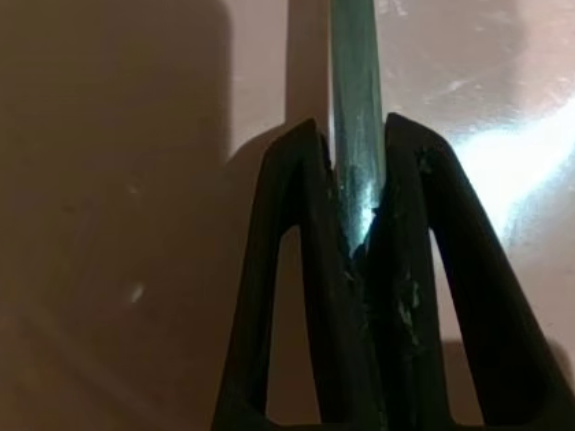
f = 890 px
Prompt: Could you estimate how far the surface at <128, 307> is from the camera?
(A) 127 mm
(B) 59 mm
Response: A

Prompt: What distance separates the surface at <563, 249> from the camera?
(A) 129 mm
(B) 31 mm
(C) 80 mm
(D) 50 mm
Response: A

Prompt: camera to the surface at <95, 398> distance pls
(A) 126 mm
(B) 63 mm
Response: A

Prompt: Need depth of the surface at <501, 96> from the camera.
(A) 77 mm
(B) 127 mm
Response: B

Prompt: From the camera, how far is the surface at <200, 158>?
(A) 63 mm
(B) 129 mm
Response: B

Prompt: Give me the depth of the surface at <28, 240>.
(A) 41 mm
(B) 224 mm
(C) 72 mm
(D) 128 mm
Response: D

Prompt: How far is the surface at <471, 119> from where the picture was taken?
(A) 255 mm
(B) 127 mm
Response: B

